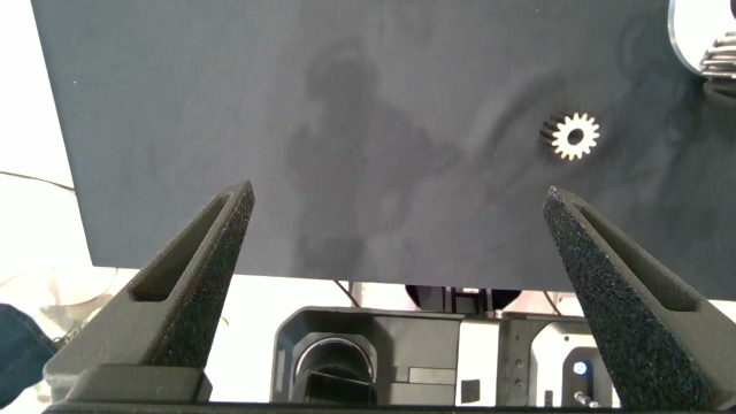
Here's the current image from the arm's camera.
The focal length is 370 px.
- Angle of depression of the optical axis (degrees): 69
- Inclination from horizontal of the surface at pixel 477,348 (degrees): 25
